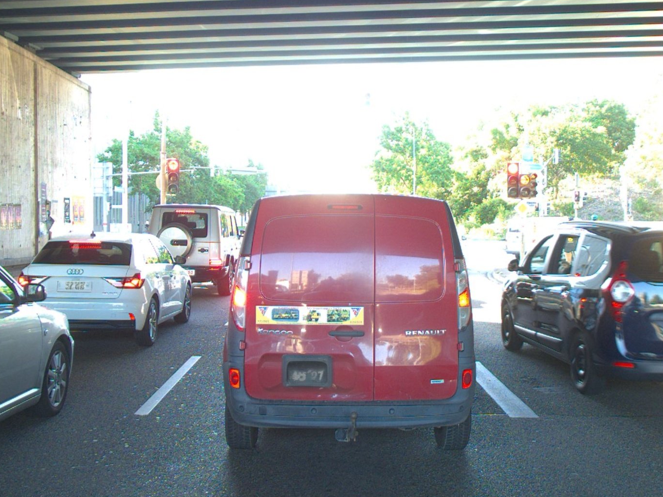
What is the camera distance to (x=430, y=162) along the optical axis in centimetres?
6958

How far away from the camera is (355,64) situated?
18.9m

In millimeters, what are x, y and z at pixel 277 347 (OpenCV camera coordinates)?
(-346, 605, 5036)

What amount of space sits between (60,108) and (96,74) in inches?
90.6

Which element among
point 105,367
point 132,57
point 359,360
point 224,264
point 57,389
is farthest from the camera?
point 132,57

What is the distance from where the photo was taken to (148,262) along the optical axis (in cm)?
1042

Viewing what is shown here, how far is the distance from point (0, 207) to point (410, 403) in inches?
466

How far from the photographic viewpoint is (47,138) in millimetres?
17079

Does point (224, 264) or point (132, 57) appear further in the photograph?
point (132, 57)

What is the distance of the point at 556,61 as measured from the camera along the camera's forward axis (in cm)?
1832

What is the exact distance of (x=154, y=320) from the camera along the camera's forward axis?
10.2 m

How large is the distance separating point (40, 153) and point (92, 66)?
10.6ft

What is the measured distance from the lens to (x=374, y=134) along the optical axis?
75.3m

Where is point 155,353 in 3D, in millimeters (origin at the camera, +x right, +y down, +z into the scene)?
(-2154, 1233, 9657)

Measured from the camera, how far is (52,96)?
17406 mm

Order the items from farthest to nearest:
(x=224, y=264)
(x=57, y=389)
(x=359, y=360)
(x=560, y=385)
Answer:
(x=224, y=264), (x=560, y=385), (x=57, y=389), (x=359, y=360)

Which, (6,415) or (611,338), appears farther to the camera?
(611,338)

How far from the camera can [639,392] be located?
23.9ft

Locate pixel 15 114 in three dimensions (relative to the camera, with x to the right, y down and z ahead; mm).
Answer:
(-6165, -2496, 15358)

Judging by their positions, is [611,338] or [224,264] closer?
[611,338]

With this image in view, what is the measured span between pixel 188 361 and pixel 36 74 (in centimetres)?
992

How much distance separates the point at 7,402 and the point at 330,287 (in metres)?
2.36

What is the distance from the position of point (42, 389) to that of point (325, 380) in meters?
2.51
